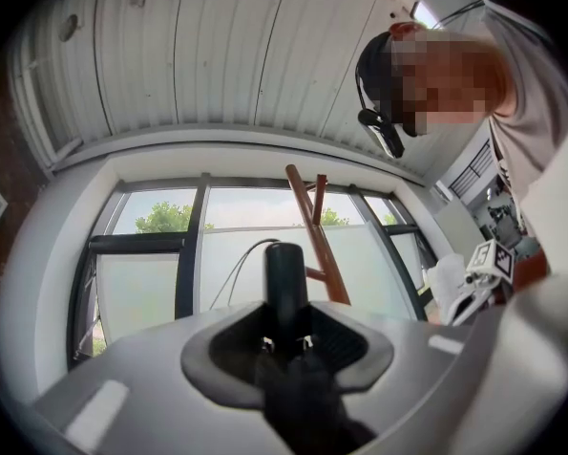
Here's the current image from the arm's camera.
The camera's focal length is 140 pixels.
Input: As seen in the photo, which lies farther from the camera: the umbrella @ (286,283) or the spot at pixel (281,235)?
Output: The farther one is the spot at pixel (281,235).
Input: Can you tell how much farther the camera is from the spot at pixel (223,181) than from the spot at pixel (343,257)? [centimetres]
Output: My estimate is 18.3cm.
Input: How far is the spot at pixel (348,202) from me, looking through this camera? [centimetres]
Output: Its depth is about 165.8cm.
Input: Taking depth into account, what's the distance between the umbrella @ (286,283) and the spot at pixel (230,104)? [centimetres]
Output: Around 155.0cm.
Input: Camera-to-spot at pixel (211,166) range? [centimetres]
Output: Depth: 118.8cm.
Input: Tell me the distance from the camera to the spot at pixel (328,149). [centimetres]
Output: It's 138.1cm away.
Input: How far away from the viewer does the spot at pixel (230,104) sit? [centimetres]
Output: I'd estimate 102.4cm.
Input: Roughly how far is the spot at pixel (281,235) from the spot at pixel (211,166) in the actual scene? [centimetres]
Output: 89.9cm or so.
